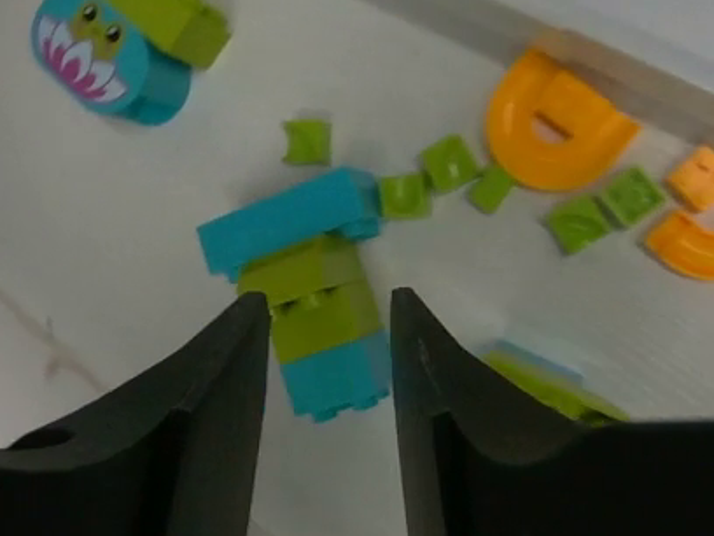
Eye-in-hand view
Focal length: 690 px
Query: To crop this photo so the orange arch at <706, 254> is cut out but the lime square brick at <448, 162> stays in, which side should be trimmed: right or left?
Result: right
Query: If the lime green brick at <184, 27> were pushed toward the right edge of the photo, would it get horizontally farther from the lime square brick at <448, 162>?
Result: no
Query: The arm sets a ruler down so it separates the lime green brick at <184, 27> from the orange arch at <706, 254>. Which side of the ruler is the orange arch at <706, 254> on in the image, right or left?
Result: right
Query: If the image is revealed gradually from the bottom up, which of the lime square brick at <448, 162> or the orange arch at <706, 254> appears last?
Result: the lime square brick
